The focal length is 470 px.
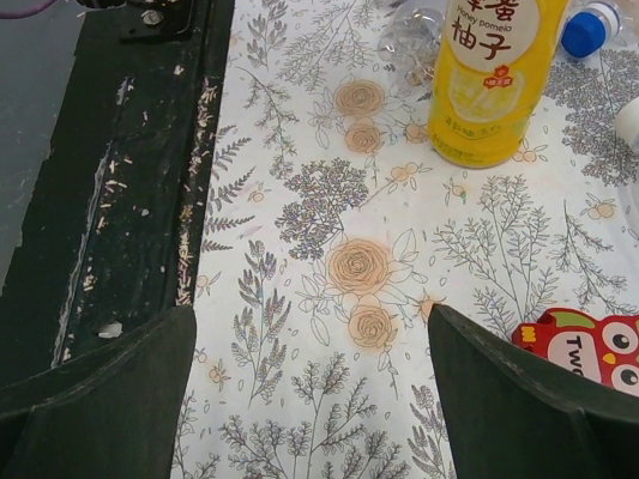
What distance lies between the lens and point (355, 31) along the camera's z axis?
0.415 m

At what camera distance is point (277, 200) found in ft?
1.107

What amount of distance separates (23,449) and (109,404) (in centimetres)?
2.6

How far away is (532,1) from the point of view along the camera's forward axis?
0.224m

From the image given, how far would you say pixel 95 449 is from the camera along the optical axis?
0.269ft

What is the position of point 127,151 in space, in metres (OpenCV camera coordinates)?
(-0.155, -0.071, 0.381)

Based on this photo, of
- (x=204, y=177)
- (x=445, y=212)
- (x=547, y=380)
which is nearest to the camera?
(x=547, y=380)

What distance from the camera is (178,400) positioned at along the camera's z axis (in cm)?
13.2

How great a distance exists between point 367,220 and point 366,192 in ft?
0.077

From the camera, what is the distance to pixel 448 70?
0.278 metres

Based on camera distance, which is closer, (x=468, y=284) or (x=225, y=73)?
(x=468, y=284)

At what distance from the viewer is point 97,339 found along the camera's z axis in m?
0.304

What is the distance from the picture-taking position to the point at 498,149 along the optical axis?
31.3 cm

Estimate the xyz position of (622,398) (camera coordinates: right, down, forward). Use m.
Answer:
(0.052, 0.027, 0.079)

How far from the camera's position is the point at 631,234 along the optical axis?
0.296 m

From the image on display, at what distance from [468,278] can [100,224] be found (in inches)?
10.40

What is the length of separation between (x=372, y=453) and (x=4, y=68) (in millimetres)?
474

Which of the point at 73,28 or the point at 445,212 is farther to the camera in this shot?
the point at 73,28

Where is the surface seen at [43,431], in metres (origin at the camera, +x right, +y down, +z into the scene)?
(-0.040, 0.028, 0.066)

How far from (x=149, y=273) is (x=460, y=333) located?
259 mm

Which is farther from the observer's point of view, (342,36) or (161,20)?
(161,20)

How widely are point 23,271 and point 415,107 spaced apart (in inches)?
12.35

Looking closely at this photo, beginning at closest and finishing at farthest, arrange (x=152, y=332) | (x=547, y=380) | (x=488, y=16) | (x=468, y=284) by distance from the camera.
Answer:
(x=547, y=380) < (x=152, y=332) < (x=488, y=16) < (x=468, y=284)
